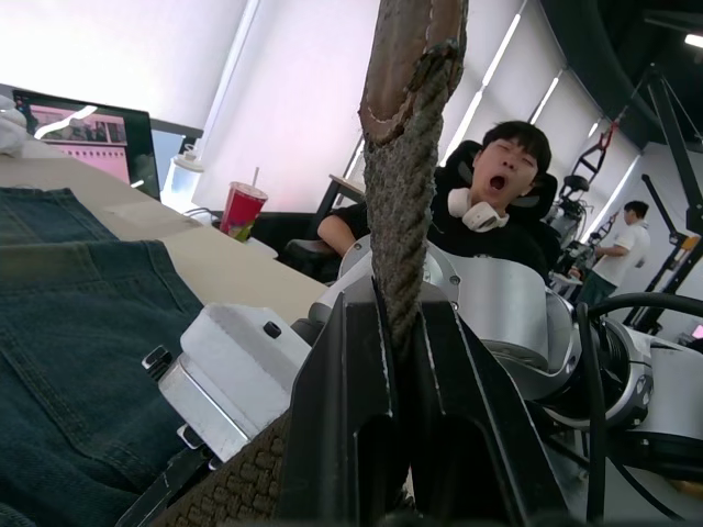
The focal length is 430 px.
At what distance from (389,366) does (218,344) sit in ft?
0.324

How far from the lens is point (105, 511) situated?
19.9 cm

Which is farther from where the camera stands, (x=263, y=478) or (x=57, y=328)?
(x=57, y=328)

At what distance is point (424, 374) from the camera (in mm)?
64

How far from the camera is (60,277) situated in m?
0.344

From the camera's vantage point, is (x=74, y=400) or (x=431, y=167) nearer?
(x=431, y=167)

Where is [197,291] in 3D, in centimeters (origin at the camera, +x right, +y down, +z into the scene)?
(-16.2, 2.9, 45.4)

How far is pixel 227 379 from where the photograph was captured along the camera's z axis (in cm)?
14.6

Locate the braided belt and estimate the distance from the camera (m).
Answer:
[402, 188], 0.069 m

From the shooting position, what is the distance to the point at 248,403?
0.144 metres

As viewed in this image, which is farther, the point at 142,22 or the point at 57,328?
the point at 142,22

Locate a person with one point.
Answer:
[494, 188]

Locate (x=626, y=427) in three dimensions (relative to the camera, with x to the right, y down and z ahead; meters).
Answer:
(0.155, 0.092, 0.241)

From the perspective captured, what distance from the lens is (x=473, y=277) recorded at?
240 millimetres

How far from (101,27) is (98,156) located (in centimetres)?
31.8

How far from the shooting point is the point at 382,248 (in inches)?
2.95

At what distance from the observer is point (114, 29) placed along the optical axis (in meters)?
0.967

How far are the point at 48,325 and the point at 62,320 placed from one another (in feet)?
0.038

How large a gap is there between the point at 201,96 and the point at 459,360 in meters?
1.459
